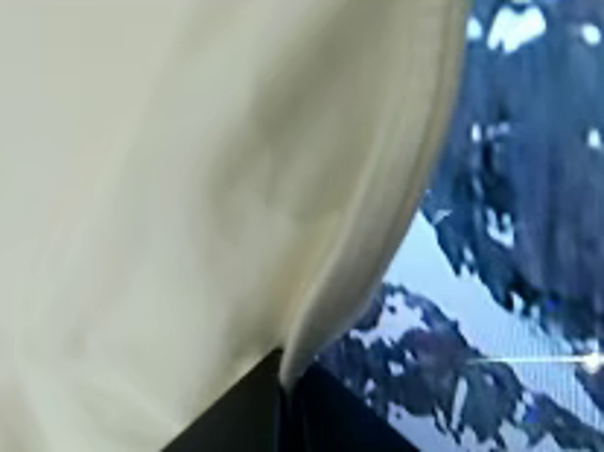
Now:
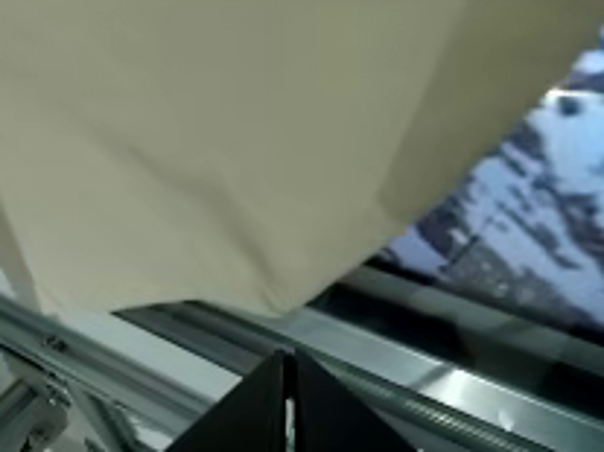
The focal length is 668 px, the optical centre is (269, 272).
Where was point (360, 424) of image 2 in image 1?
on the gripper
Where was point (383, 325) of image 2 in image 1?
out of view
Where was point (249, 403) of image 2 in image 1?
on the gripper
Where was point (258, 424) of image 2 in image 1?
on the gripper
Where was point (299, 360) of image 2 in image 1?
on the gripper
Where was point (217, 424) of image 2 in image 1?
on the gripper
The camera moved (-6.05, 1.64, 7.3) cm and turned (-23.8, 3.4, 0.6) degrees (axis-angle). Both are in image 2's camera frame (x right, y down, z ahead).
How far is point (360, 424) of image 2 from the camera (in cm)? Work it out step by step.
Same point in image 1: it moves with the camera, so can't triangulate
Depth by eye ≈ 11.9 cm
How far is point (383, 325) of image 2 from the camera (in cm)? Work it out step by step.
Same point in image 1: out of view, so can't triangulate
Depth by eye ≈ 24.2 cm
